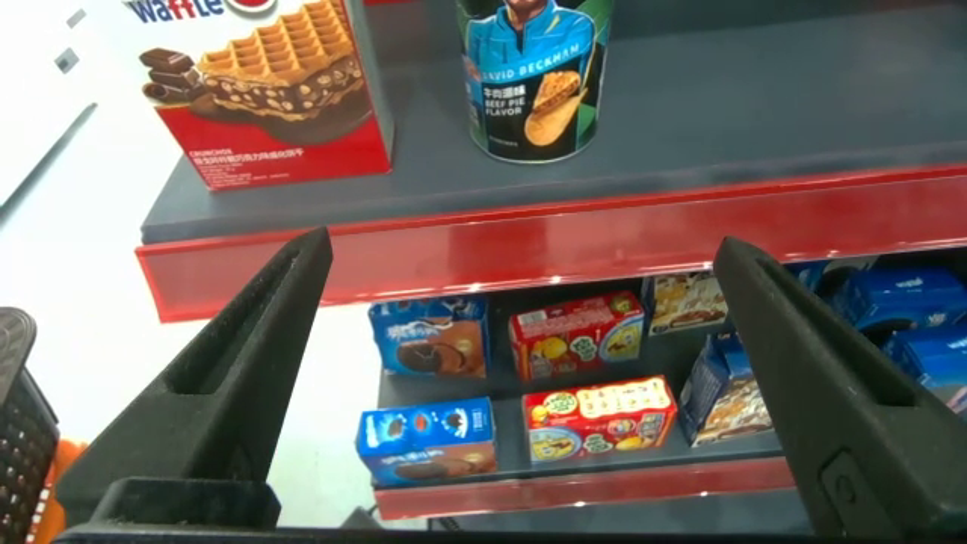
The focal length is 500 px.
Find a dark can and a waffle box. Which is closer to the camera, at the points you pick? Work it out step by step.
Dark can: at (535, 40), depth: about 19.8 cm
Waffle box: at (606, 417), depth: about 48.3 cm
Comparison: 19.8 < 48.3
Closer: dark can
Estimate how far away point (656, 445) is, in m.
0.525
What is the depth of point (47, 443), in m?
0.305
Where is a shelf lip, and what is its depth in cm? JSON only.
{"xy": [753, 475], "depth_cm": 52.8}
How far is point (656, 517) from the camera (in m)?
0.550
